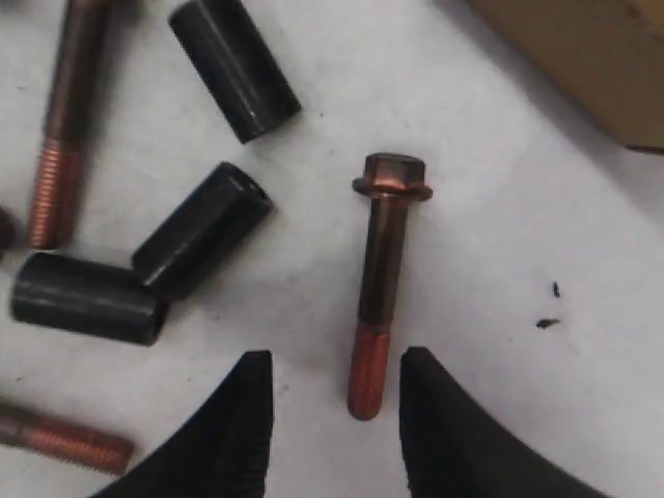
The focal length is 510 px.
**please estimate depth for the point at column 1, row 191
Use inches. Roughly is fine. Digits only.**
7

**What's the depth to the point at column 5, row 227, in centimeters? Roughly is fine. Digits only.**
17

